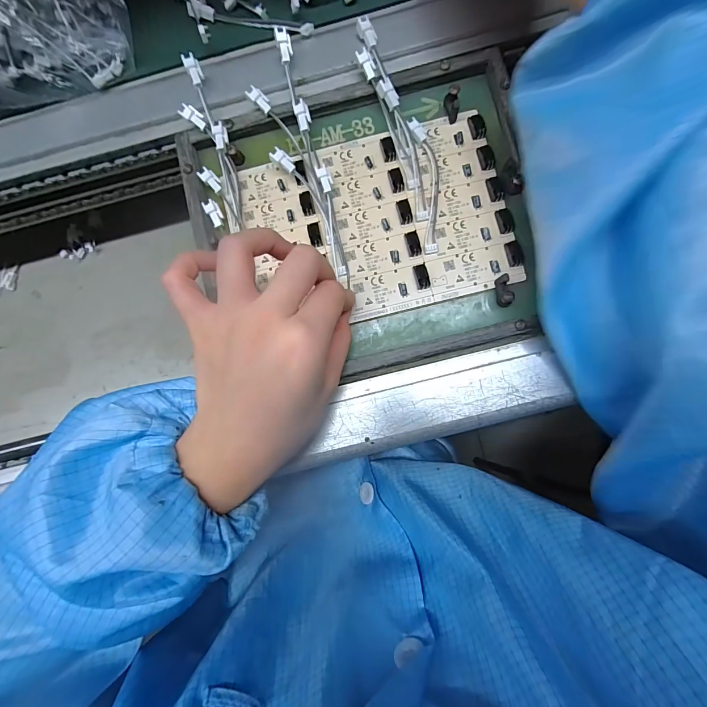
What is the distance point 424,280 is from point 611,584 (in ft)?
0.655

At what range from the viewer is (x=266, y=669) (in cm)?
22.9

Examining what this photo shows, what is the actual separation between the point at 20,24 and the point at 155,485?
12.65 inches

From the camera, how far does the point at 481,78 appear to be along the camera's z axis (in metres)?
0.255

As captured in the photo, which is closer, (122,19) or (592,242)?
(592,242)

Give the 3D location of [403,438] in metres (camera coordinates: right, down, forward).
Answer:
(0.033, 0.056, 0.232)

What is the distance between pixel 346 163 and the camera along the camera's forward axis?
0.845ft

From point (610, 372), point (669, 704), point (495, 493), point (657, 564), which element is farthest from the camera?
point (495, 493)

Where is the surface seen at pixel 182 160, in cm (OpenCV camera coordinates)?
(-12.4, -14.0, 25.6)

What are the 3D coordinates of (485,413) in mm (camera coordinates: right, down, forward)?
(86, 39, 229)

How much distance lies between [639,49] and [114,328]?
0.466 meters

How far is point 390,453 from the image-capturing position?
391 millimetres

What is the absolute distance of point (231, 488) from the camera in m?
0.187

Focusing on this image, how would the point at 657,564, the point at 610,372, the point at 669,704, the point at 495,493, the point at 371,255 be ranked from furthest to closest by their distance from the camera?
the point at 495,493
the point at 371,255
the point at 610,372
the point at 657,564
the point at 669,704

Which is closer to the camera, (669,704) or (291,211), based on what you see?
(669,704)

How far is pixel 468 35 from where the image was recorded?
0.848 feet

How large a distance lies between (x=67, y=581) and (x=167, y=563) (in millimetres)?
36

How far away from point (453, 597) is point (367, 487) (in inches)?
4.85

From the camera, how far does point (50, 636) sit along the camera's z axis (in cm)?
17.7

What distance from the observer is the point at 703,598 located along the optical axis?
6.26 inches

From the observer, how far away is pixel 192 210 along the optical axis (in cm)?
25.2

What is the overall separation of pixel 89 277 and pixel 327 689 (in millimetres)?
425

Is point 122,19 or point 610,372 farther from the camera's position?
point 122,19
